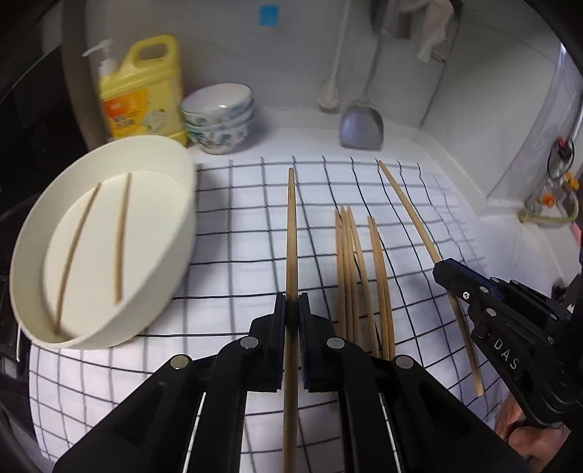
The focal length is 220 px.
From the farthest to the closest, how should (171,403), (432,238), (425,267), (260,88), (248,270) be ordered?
(260,88) > (432,238) > (425,267) > (248,270) > (171,403)

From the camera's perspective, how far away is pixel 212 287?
0.701ft

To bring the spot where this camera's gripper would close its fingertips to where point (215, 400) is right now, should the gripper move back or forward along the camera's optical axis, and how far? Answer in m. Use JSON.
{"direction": "back", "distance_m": 0.084}

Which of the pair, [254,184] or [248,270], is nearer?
[248,270]

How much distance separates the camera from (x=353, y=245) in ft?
0.867

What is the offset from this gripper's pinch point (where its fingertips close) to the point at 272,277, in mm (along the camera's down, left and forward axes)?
(0, 20, 100)

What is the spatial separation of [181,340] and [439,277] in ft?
0.754

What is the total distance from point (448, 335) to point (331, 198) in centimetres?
24.3

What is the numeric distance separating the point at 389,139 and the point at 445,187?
18.3 cm

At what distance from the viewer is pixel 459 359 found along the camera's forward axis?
187 millimetres

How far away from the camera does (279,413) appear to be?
15.4cm

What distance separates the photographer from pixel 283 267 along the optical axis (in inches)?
9.37

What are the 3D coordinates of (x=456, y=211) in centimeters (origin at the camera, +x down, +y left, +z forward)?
(-6.0, -31.1, 33.7)

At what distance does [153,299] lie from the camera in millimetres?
155

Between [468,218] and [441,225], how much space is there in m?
0.112

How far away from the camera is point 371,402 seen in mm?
47

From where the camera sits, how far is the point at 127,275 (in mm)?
185

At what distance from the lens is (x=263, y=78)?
12.93 inches

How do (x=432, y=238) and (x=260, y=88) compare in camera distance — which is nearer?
(x=432, y=238)

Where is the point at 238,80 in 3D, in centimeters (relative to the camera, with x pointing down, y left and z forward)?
(-29.9, 9.8, 32.1)

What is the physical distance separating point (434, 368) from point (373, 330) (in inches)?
3.70

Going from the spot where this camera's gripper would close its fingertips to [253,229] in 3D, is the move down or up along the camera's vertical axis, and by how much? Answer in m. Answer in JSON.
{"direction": "up", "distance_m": 0.052}

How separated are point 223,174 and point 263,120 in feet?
0.581

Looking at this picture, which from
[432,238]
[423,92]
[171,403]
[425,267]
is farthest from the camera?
[423,92]

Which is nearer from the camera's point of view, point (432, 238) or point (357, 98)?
point (432, 238)

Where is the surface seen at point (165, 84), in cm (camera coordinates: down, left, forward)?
(-23.6, 18.7, 22.9)

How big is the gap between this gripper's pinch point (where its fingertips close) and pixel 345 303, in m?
0.108
